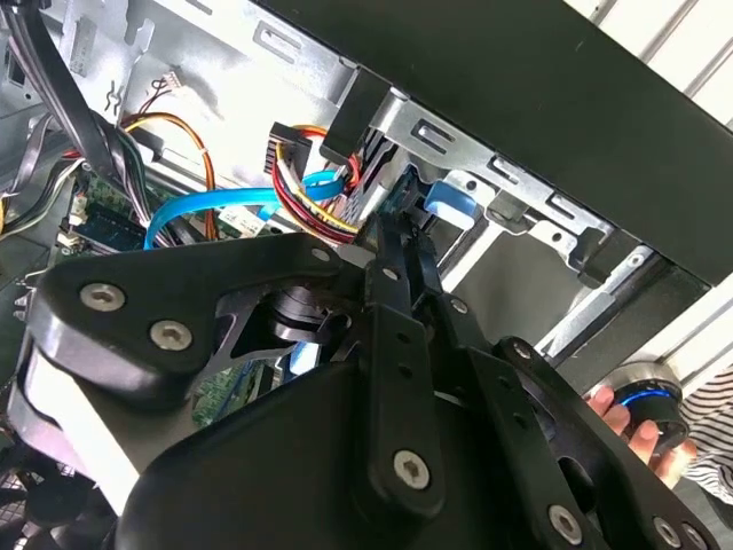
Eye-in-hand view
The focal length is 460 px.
Q1. What distance is the spot at pixel x=523, y=217 from the camera at?
A1. about 6.1 inches

Q2. Can you tell how much farther the camera is from the spot at pixel x=273, y=62 than from the spot at pixel x=410, y=422?
A2. about 1.7 inches

Q3. 3.9 inches: is the spot at pixel x=528, y=493 farther than that from the camera? True or false?
A3. false

Q4. Give me the direct distance from the spot at pixel x=523, y=217 to the spot at pixel x=381, y=84.
A4. about 2.7 inches

Q5. For this image, determine the depth of the spot at pixel x=381, y=84.
A5. about 4.6 inches

